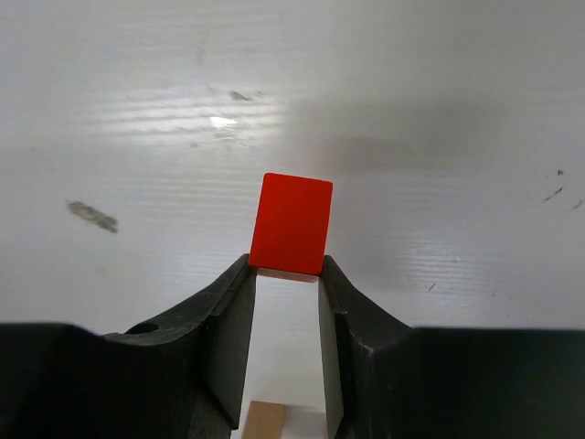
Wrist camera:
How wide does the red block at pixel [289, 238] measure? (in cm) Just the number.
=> 2.6
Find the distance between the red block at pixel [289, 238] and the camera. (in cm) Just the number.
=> 12.8
